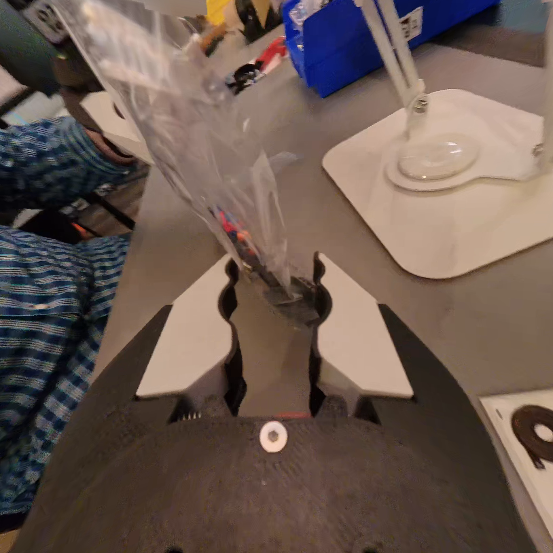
**Question:** Need depth of the surface at (x=498, y=164) from the camera. (in mm) Number only.
**Answer:** 191

**Question:** Please compare the surface at (x=518, y=131) and the surface at (x=133, y=301) and say which is nearer to the camera.
**Answer:** surface at (x=518, y=131)

**Question:** Report the depth value at the surface at (x=456, y=533). (in mm) Number only.
**Answer:** 38

**Question:** Between the surface at (x=482, y=43) and the surface at (x=337, y=255), which is nearer the lens?
**Answer:** surface at (x=337, y=255)

**Question:** please estimate depth for the surface at (x=65, y=372)
(in mm) Number only.
**Answer:** 299

**Question:** What is the distance between the surface at (x=518, y=131) and the surface at (x=456, y=533), measured point to point? (in mm) Number only.
**Answer:** 298

**Question:** how far between the surface at (x=65, y=372) and the surface at (x=133, y=301)
(in mm) Number only.
**Answer:** 119

